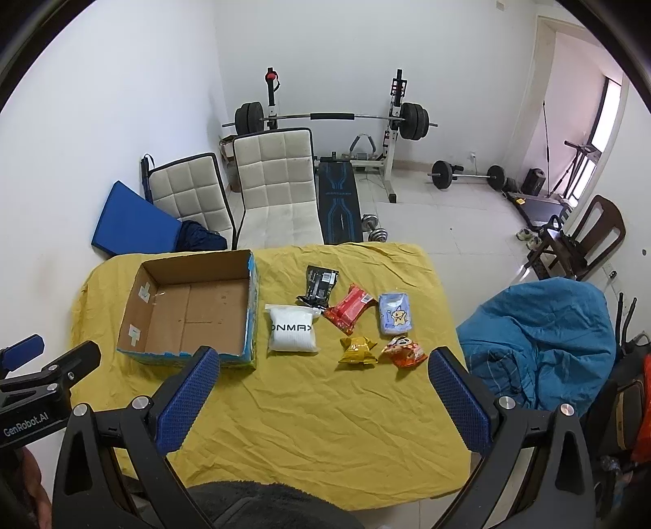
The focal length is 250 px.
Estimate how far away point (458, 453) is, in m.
0.380
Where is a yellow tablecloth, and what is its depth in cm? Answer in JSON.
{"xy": [326, 406], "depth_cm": 46.8}
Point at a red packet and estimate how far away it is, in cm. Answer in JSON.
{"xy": [350, 311], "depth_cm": 57.4}
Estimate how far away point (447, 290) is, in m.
1.502
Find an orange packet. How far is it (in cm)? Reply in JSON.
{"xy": [405, 352], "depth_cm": 49.1}
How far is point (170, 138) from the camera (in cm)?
110.7
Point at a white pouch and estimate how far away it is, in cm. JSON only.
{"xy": [292, 329], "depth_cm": 52.6}
